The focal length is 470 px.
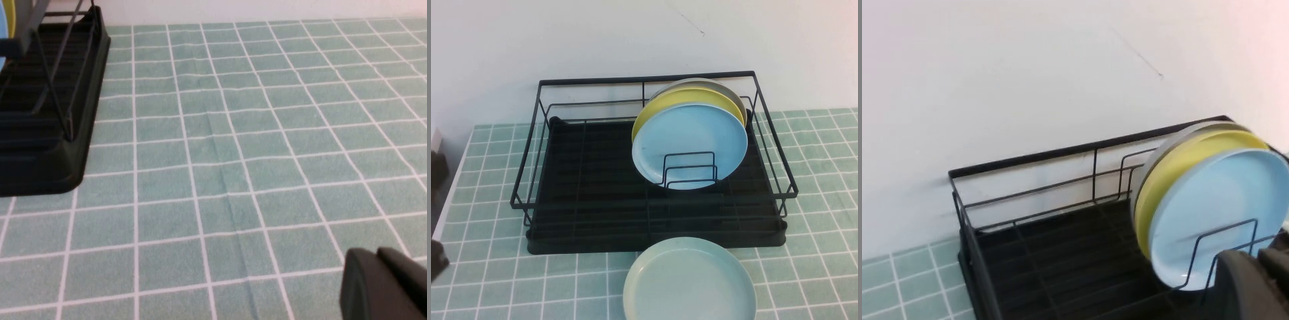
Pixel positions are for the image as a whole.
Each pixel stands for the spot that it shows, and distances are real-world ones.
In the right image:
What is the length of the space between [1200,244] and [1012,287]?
0.228 metres

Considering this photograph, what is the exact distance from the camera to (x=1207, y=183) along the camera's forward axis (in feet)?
1.655

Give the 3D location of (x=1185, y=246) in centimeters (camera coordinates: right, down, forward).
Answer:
(12.5, 9.7, 52.9)

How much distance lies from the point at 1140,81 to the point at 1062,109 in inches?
4.50

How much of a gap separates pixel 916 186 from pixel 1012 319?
20.2 centimetres

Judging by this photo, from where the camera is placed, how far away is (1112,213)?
691 millimetres

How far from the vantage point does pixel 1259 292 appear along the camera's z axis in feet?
0.295

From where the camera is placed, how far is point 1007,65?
0.541 metres

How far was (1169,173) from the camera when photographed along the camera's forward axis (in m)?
0.496

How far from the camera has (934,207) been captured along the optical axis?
0.608 meters

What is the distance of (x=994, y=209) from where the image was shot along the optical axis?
0.651m

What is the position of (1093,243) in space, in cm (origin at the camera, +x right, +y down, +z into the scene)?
(2.5, 11.4, 63.5)

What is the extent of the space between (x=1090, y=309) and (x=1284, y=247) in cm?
28.3

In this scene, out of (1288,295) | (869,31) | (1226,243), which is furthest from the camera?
(1226,243)

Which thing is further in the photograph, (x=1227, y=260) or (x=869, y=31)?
(x=869, y=31)

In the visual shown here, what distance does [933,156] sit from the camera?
1.860 feet

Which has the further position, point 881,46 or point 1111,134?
point 1111,134
